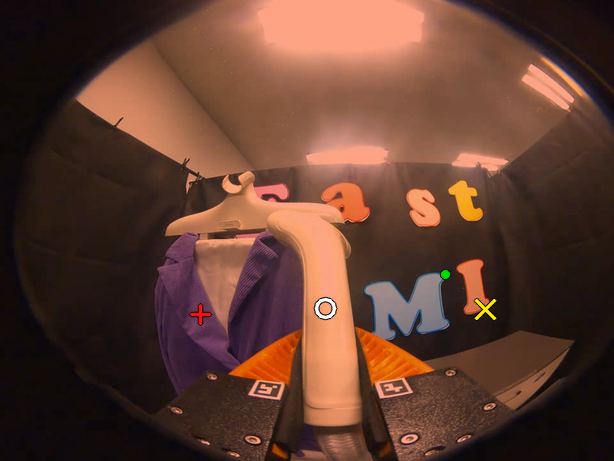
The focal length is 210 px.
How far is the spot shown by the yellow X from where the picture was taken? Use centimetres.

65.9

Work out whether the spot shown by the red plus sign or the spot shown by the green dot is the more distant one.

spot shown by the green dot

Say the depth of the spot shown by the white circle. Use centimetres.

11.4

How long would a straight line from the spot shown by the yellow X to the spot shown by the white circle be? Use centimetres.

106.7

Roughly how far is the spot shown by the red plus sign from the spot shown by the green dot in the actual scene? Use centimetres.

93.6

